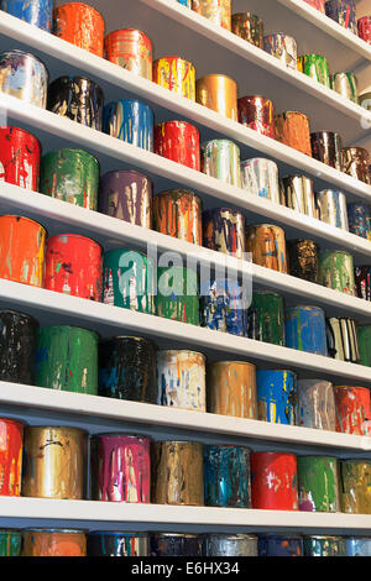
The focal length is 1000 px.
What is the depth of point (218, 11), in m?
2.221
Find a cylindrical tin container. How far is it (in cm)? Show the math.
Position in the image: (55, 462)
Edge pixels: (52, 425), (58, 497)
Apparent span = √((58 - 52)² + (497 - 425)²) = 72 px
Actual span ≈ 12.5 cm
Distance from the camera = focal length × actual span / apparent span = 1000 × 12.5 / 72 = 173.6 cm
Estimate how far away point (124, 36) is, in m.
2.055
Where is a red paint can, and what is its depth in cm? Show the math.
Position in the image: (74, 266)
Edge pixels: (56, 235), (95, 301)
Apparent span = √((95 - 56)² + (301 - 235)²) = 77 px
Actual span ≈ 14.0 cm
Distance from the camera = focal length × actual span / apparent span = 1000 × 14.0 / 77 = 181.8 cm
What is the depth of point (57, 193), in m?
1.868
